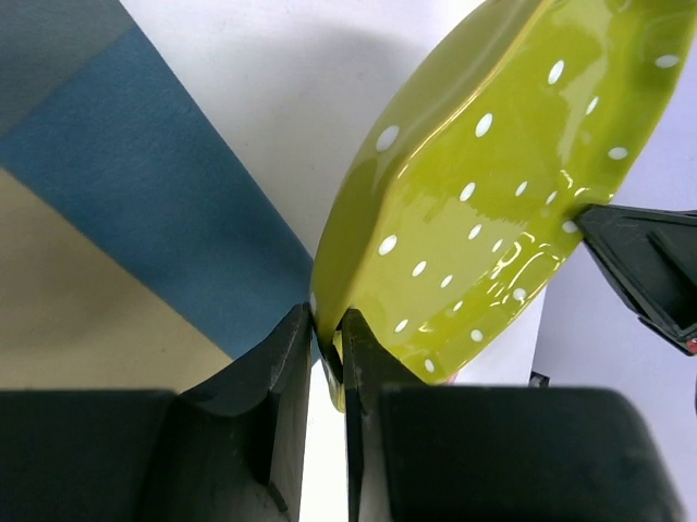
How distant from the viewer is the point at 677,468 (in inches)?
23.60

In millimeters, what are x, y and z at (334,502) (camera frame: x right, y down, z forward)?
(-7, 180, 323)

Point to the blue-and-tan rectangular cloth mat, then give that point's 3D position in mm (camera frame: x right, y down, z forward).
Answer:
[130,195], at (-78, -27, 155)

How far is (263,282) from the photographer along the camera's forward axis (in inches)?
8.37

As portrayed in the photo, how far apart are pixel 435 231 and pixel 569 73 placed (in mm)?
80

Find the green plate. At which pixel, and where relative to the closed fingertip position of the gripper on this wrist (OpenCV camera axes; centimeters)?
(468, 218), offset (6.2, -3.9, 4.2)

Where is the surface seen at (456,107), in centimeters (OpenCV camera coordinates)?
(2.5, -3.6, 9.5)

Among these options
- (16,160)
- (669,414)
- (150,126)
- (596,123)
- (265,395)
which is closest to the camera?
(265,395)

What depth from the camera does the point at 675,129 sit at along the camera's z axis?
512 mm

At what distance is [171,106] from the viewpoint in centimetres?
15.8

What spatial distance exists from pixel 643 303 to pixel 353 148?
0.583 feet

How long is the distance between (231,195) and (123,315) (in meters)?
0.07

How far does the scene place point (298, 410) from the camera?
0.11 meters

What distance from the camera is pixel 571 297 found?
0.64m

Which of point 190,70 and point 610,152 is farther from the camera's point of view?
point 610,152

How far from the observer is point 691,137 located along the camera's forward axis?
0.50 meters

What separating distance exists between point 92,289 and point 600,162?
0.782ft

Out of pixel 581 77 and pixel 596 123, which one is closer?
pixel 581 77

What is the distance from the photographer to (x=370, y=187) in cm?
10.3
